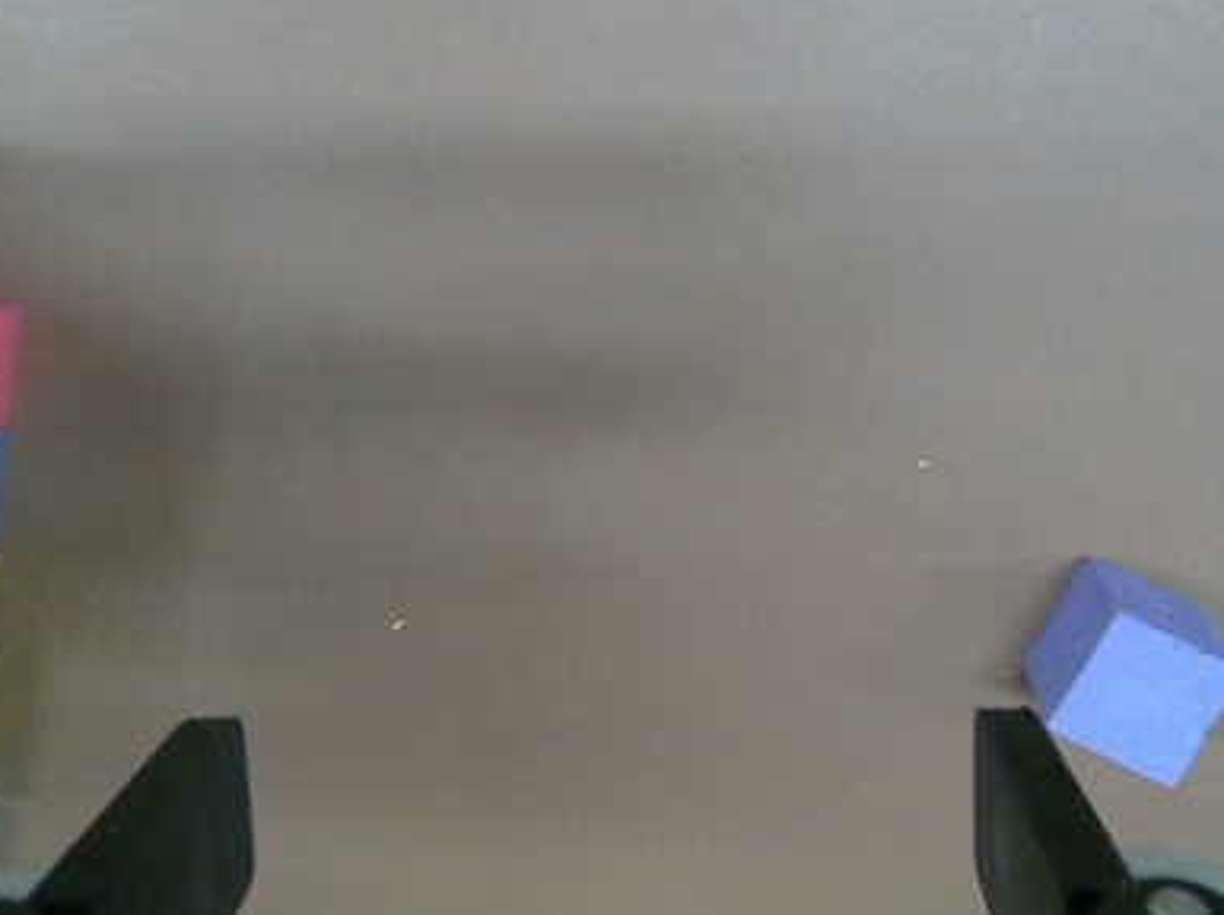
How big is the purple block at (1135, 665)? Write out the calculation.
Physical size ≈ 7.5 cm
Edges: (1090, 748), (1175, 596)
Size in pixels = √((1175 - 1090)² + (748 - 596)²) = 174 px
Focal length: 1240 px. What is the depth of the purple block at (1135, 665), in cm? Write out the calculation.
Distance from the camera = focal length × physical size / size in pixels = 1240 × 7.5 / 174 = 53.4 cm
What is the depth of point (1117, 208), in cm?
51.2
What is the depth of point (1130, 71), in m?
0.501
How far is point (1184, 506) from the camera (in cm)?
53.4
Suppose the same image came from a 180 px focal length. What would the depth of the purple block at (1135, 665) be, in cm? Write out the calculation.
Distance from the camera = focal length × physical size / size in pixels = 180 × 7.5 / 174 = 7.8 cm
